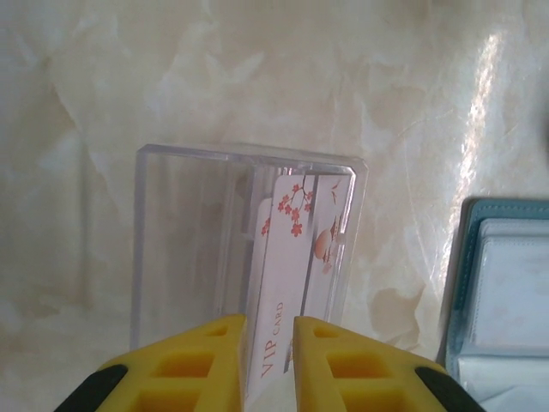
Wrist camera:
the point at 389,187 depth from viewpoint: 160 mm
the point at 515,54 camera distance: 147 mm
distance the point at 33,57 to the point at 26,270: 102 mm
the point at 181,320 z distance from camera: 174 mm
